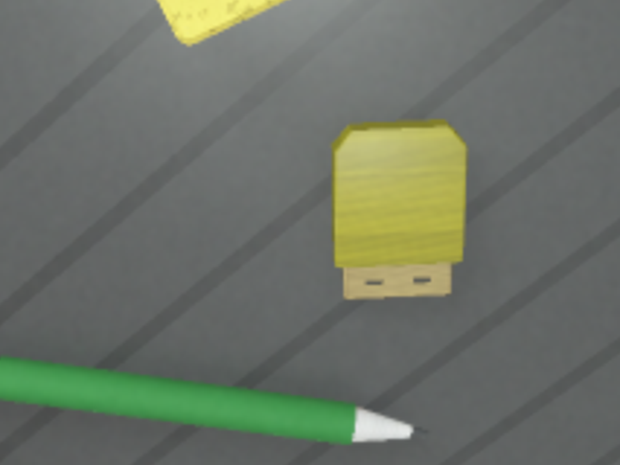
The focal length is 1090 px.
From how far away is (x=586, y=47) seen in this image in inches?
11.76

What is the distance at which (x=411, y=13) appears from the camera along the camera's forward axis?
292 millimetres

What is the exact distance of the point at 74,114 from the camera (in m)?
0.297

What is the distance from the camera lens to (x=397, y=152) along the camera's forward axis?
0.978 feet

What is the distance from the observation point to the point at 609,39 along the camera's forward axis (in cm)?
29.8

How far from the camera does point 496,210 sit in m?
0.317

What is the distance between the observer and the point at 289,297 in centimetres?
32.4
